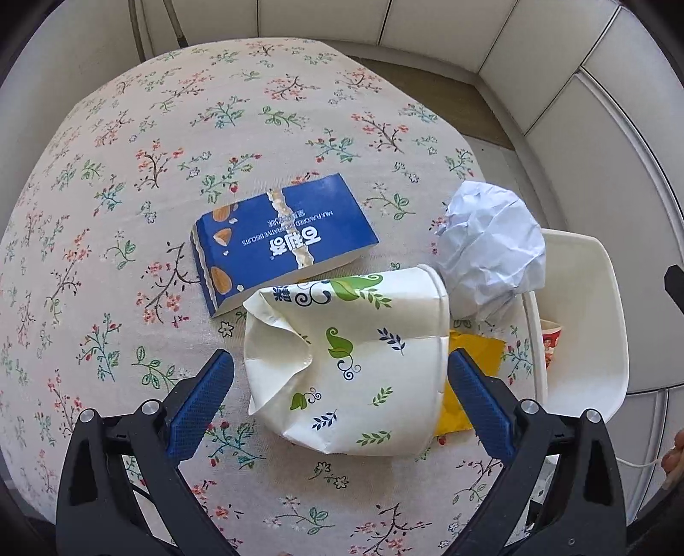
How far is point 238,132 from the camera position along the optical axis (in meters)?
0.183

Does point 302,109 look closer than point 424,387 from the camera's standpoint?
No

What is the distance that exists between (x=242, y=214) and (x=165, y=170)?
0.340 feet

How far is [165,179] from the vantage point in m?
0.162

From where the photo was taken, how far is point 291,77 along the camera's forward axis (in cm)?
21.8

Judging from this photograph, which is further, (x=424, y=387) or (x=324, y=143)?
(x=324, y=143)

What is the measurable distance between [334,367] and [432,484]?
11.5cm

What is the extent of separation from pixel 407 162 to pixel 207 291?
17.6 cm

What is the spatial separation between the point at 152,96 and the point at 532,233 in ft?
1.222

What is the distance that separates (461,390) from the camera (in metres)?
0.091

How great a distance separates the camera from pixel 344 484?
119 mm

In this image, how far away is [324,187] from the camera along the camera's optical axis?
0.155 m

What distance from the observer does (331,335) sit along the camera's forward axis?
0.103m

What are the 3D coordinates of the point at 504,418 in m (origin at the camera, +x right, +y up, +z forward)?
(0.049, -0.042, 0.060)

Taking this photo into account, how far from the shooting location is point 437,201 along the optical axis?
187 mm

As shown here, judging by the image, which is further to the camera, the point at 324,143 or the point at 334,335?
the point at 324,143

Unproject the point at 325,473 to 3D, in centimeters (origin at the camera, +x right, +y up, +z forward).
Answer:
(-0.9, -11.0, 12.0)

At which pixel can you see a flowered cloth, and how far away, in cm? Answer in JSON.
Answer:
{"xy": [128, 171], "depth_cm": 15.9}
